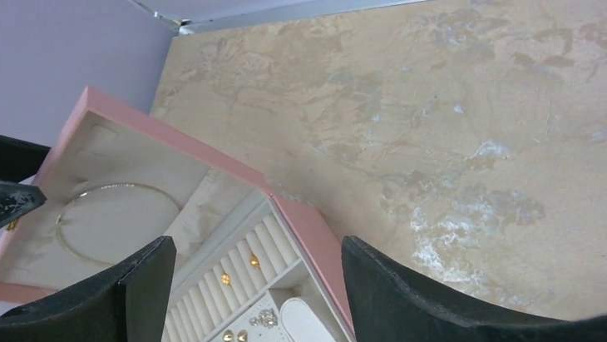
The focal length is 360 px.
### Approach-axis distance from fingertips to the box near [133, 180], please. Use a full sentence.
The gripper's remaining advance to be level with the box near [133, 180] is 12.4 cm.

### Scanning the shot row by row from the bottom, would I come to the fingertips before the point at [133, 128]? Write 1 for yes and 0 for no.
1.

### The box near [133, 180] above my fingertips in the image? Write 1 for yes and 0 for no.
1.

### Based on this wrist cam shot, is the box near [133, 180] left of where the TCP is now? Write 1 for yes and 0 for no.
1

